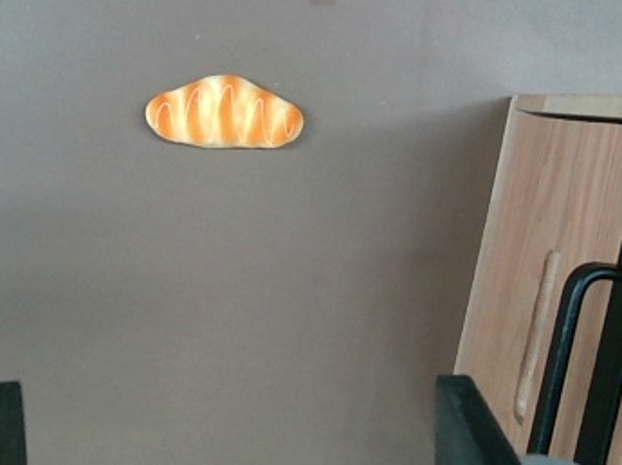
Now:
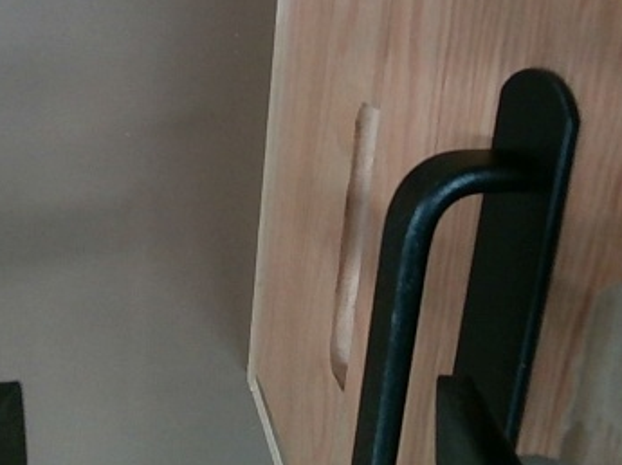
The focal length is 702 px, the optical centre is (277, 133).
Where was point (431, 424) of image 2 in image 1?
[577, 421]
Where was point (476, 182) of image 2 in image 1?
[608, 274]
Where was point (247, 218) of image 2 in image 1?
[454, 329]
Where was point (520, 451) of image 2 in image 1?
[621, 411]
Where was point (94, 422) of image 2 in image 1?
[326, 458]
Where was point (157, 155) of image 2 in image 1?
[402, 274]
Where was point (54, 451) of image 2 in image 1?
out of view
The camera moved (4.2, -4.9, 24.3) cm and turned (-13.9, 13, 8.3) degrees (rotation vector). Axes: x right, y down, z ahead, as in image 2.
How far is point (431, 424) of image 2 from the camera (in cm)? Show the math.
Match in image 1: (577, 421)
Lens distortion: small
With the camera's turn undone = (577, 421) rotated by (13.9, -13, -8.3) degrees = (413, 195)
Parallax in y = 195 - 424 = -229 px
Pixels from centre = 195 - 133 = 62 px
Depth = (focal length · move down - pixels from centre · move ahead) / parallax = (702 · (-4.9) - 62 · 24.3) / (-229) = (-3439.8 - 1506.6) / (-229) = -4946.4 / (-229) = 21.6 cm
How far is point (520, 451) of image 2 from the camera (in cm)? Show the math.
Match in image 1: (621, 411)
Lens distortion: small
With the camera's turn undone = (621, 411) rotated by (13.9, -13, -8.3) degrees = (448, 180)
Parallax in y = 180 - 451 = -271 px
Pixels from centre = 180 - 133 = 47 px
Depth = (focal length · move down - pixels from centre · move ahead) / parallax = (702 · (-4.9) - 47 · 24.3) / (-271) = (-3439.8 - 1142.1) / (-271) = -4581.9 / (-271) = 16.9 cm
